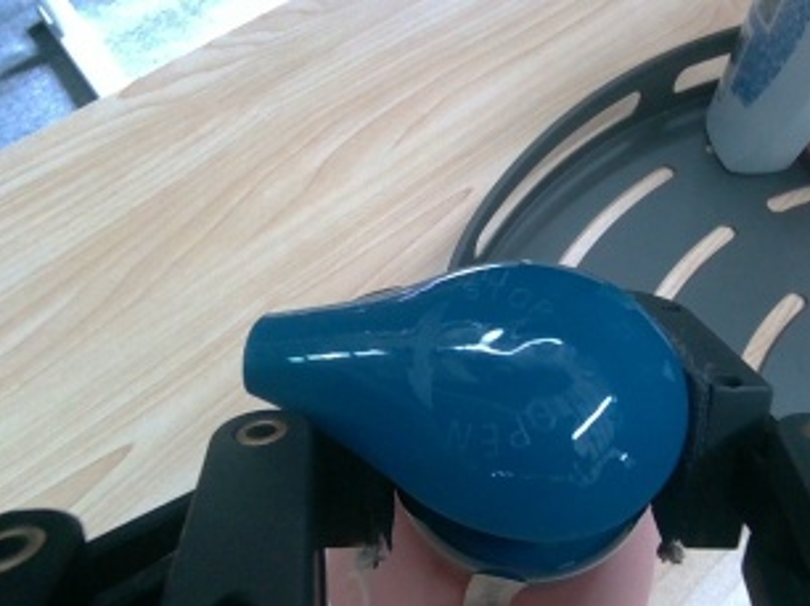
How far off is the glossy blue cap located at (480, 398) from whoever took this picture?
7 centimeters

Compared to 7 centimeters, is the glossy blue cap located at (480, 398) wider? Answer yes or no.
No

